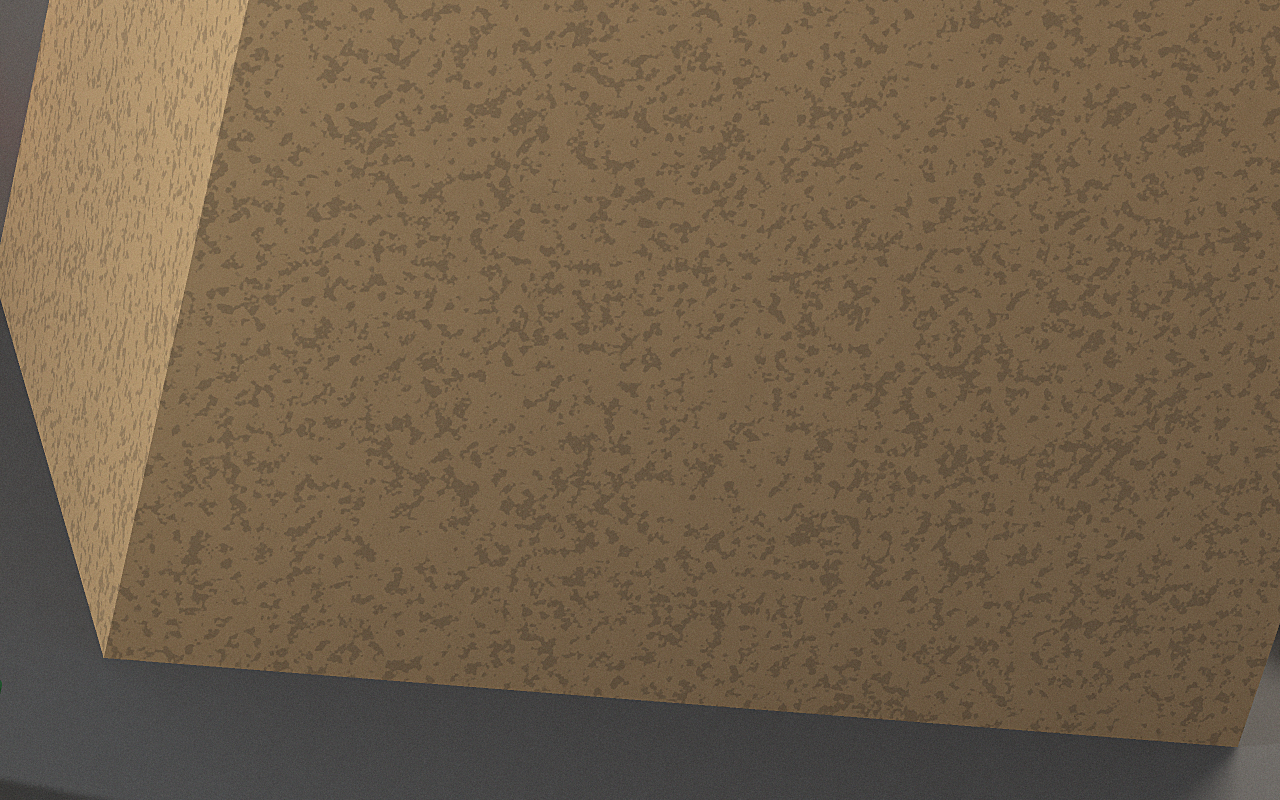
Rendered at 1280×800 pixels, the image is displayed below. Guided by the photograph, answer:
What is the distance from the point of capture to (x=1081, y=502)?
47.11 inches

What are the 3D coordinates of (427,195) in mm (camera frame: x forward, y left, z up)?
(1110, 49, 47)

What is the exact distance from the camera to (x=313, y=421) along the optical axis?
1.131 m

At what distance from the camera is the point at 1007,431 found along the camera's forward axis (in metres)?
1.181

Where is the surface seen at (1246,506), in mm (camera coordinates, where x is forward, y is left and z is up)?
(1210, -152, -27)

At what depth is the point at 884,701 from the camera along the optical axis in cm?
121.1

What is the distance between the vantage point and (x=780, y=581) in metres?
1.186

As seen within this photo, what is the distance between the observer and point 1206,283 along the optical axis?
1174 mm

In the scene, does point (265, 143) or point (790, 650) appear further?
point (790, 650)

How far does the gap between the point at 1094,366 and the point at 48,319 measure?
0.272 meters

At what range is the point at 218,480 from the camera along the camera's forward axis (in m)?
1.133

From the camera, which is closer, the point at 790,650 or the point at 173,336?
the point at 173,336

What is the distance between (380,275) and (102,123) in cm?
12.2

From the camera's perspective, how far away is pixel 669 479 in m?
1.163

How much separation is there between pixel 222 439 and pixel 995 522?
0.198 m

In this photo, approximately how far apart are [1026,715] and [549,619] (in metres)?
0.133

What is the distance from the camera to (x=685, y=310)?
3.746ft

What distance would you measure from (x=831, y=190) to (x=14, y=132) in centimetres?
35.4

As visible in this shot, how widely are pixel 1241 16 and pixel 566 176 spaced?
166 mm

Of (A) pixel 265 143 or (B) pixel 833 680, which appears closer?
(A) pixel 265 143

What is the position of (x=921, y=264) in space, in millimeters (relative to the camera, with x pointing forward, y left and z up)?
(1152, -67, 32)
